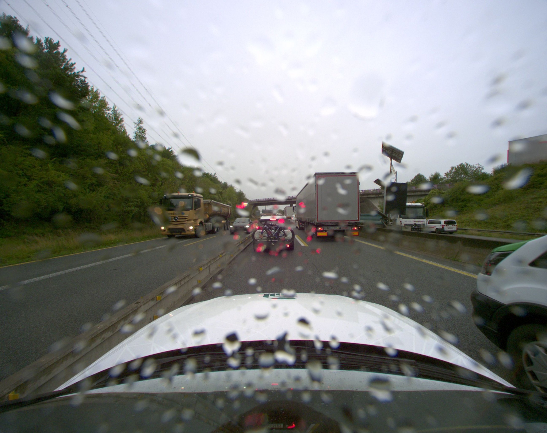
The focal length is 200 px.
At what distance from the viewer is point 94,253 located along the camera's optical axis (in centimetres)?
886

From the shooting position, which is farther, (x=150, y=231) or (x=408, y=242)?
(x=150, y=231)

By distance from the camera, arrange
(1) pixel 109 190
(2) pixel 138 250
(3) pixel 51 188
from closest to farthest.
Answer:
1. (2) pixel 138 250
2. (3) pixel 51 188
3. (1) pixel 109 190

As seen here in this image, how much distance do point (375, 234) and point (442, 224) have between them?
19975 millimetres

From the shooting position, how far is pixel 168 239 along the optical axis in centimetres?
1484

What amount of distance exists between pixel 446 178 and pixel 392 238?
65.1m

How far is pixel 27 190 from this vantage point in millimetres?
11158

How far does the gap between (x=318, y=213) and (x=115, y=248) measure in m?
10.6

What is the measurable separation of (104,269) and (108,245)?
6803mm

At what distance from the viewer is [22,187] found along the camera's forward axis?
10647 mm

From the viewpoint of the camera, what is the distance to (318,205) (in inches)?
457

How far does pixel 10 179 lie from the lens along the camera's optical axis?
388 inches

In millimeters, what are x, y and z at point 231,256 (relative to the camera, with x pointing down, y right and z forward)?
(1420, -1606, 7122)

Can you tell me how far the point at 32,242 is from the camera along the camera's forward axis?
10095 mm

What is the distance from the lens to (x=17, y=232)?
395 inches

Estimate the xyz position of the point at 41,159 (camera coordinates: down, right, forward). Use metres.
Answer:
(-3.77, -16.27, 14.12)

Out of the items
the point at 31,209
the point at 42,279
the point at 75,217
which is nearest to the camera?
the point at 42,279

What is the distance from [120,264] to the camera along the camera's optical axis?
268 inches

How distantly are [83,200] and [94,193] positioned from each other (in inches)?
181

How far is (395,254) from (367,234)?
6.30 metres

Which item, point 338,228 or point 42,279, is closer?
point 42,279

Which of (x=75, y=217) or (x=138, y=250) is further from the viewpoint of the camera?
(x=75, y=217)

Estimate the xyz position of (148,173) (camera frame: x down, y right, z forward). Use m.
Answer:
(-5.06, -16.05, 25.44)
